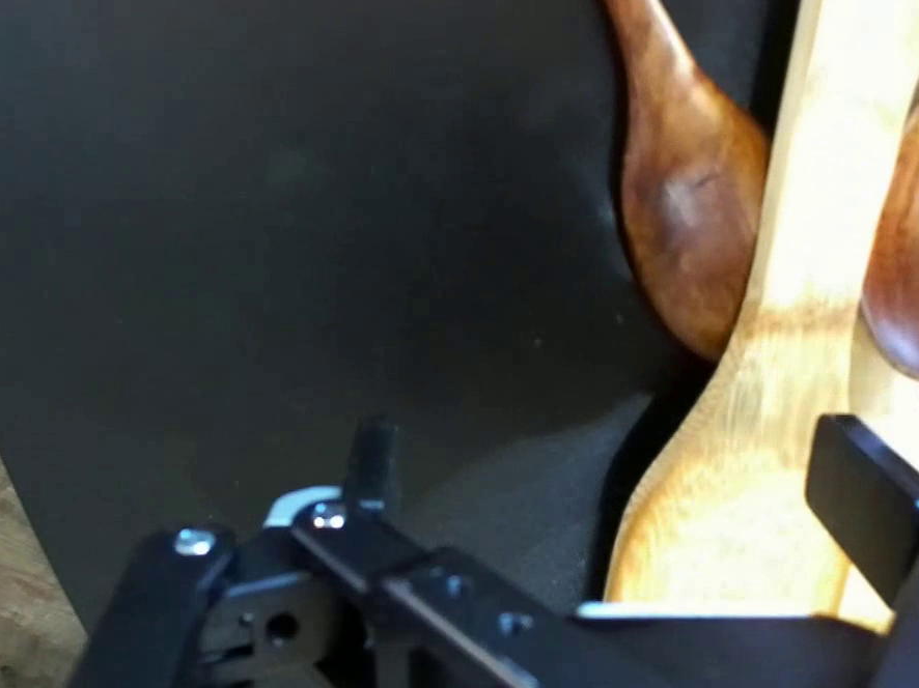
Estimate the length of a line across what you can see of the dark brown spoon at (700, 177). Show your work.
Physical size ≈ 3.1 cm
Edges: (620, 184), (765, 173)
Apparent size = √((765 - 620)² + (184 - 173)²) = 145 px
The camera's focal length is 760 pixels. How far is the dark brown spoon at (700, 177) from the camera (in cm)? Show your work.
Distance = focal length × physical size / apparent size = 760 × 3.1 / 145 = 16.2 cm
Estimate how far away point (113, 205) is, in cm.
17.9
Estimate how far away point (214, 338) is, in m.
0.188
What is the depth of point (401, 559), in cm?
10.1
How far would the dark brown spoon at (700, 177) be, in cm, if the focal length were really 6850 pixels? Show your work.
Distance = focal length × physical size / apparent size = 6850 × 3.1 / 145 = 146.4 cm
